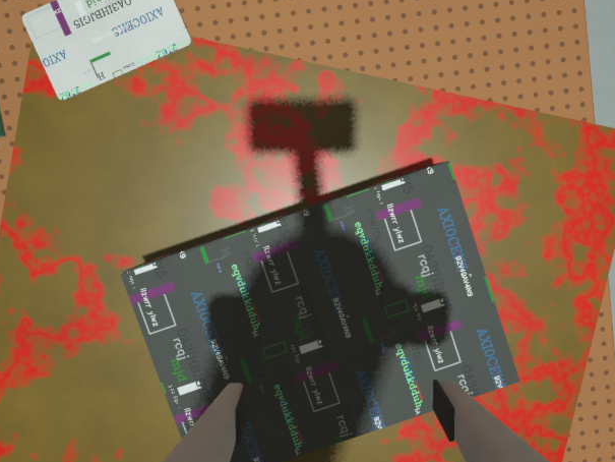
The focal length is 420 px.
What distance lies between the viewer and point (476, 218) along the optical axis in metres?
0.256

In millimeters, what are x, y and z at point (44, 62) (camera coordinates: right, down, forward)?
(-155, -99, 248)

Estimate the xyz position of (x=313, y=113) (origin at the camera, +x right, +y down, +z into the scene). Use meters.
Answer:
(0.004, -0.071, 0.251)

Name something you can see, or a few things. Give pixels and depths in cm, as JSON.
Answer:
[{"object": "book", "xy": [326, 318], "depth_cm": 22.6}, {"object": "card", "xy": [107, 29], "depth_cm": 24.6}]

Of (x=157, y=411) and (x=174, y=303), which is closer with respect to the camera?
(x=174, y=303)

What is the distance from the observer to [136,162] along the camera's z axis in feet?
0.832

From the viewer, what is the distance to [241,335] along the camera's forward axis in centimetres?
22.7

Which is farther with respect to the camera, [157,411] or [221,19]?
[157,411]

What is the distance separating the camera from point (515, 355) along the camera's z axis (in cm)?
26.4

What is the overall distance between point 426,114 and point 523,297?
0.419 ft

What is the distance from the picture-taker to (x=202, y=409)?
0.231 metres

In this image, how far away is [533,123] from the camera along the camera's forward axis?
0.251 m

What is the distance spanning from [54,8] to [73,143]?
0.079 meters

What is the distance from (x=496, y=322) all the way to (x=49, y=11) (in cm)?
30.9

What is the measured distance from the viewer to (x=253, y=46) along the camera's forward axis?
0.249m

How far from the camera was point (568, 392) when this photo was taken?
26.6 cm

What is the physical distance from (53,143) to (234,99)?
0.111 metres
